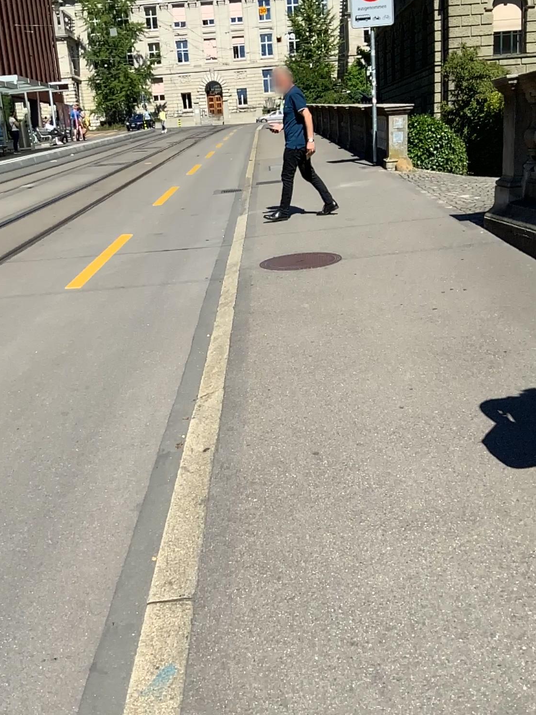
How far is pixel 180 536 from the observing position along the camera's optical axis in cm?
265

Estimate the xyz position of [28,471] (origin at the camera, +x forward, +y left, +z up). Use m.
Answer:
(3.45, 1.08, -0.51)

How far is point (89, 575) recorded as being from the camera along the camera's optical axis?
8.55 feet

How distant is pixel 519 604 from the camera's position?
2115mm

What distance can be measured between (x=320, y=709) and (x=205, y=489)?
122 centimetres

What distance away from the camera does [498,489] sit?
2724 mm

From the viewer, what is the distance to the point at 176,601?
7.60 ft

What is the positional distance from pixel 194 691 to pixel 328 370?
227 cm

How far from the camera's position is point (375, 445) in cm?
315

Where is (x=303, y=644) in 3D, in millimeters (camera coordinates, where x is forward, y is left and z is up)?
(2054, -93, -766)

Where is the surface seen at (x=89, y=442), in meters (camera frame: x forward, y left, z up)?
(3.71, 0.86, -0.41)

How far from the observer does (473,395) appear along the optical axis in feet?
11.8

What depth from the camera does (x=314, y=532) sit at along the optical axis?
257cm

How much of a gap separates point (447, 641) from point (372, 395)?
175 cm

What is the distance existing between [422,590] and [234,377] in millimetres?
2017

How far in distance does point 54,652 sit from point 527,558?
4.69 feet

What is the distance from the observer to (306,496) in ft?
9.21
